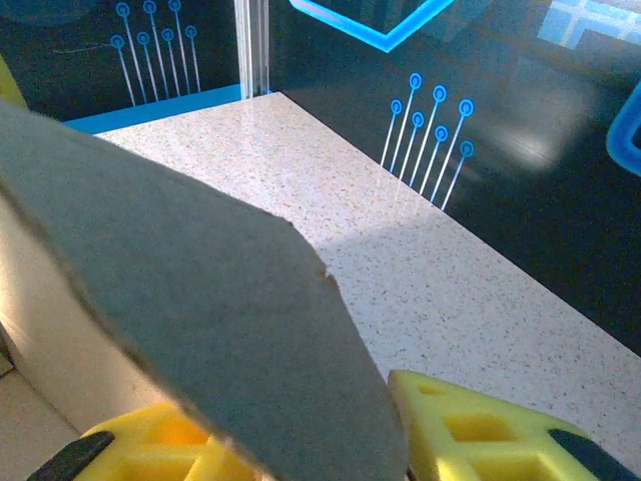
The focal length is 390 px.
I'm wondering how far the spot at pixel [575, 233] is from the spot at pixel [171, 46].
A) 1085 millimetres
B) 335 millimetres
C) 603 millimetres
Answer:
C)
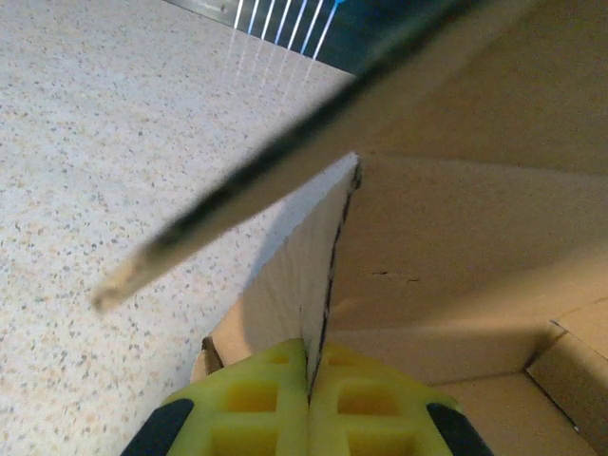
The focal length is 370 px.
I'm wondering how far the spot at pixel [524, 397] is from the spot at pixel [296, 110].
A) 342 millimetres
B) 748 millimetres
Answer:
A)
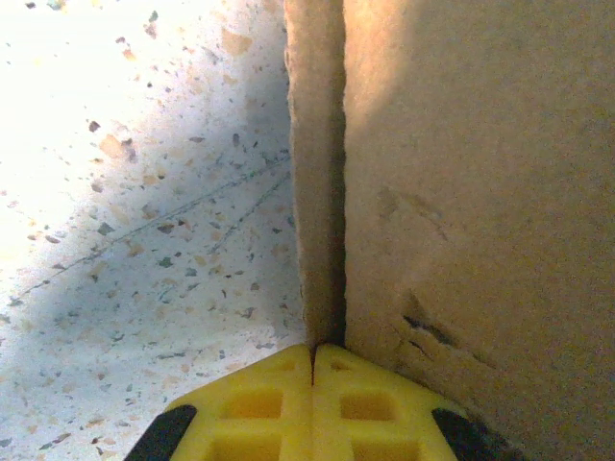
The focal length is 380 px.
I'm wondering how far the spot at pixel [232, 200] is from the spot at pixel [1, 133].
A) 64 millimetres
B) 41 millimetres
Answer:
B)
